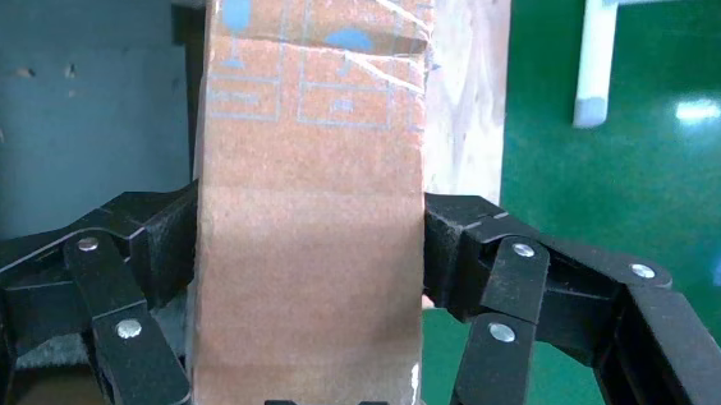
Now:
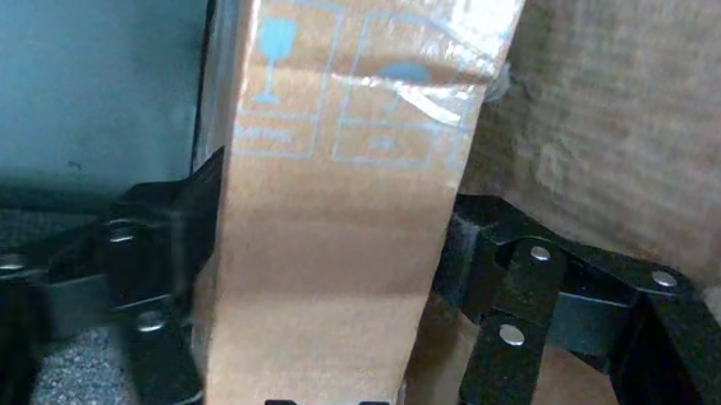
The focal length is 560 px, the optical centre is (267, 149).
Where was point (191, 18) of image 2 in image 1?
[178, 133]
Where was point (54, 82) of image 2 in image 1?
[103, 181]
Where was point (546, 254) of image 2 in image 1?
on the gripper
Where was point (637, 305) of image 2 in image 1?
on the gripper
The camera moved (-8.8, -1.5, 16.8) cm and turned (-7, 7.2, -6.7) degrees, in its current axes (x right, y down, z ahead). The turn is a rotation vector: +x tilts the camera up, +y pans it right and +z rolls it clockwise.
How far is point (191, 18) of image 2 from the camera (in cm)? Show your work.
Match in image 1: (178, 133)
Lens distortion: small
With the camera's turn undone = (178, 133) rotated by (7, -7.2, 6.7) degrees = (109, 48)
Parallax in x = 109 − 191 = -82 px
Pixels from centre = 109 − 267 = -158 px
Depth = (focal length × move right − pixels from centre × move ahead) ÷ parallax = (560 × (-8.8) − (-158) × 16.8) ÷ (-82) = (-4928 − (-2654.4)) ÷ (-82) = -2273.6 ÷ (-82) = 27.7 cm
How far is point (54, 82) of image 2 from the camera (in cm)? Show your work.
Match in image 1: (103, 181)
Lens distortion: small
With the camera's turn undone = (103, 181) rotated by (7, -7.2, 6.7) degrees = (24, 88)
Parallax in x = 24 − 54 = -30 px
Pixels from centre = 24 − 267 = -243 px
Depth = (focal length × move right − pixels from centre × move ahead) ÷ parallax = (560 × (-8.8) − (-243) × 16.8) ÷ (-30) = (-4928 − (-4082.4)) ÷ (-30) = -845.6 ÷ (-30) = 28.2 cm
